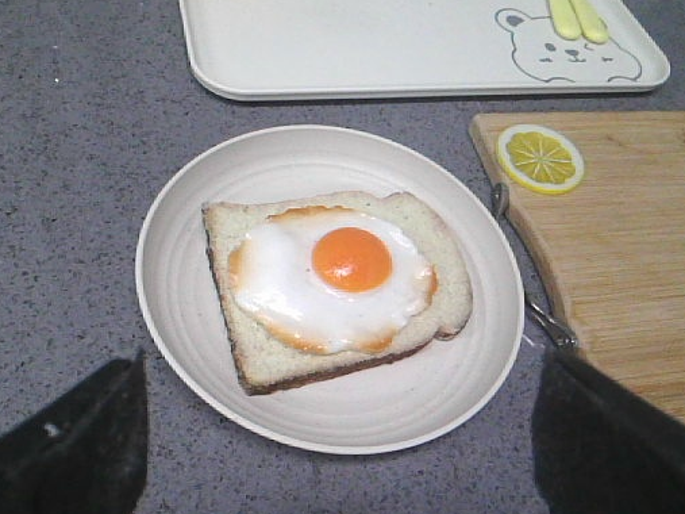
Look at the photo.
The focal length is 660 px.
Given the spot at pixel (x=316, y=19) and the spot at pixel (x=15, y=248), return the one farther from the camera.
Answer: spot at pixel (x=316, y=19)
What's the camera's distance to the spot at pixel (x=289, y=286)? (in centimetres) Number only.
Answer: 32.3
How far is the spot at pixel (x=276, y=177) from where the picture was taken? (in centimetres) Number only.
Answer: 38.6
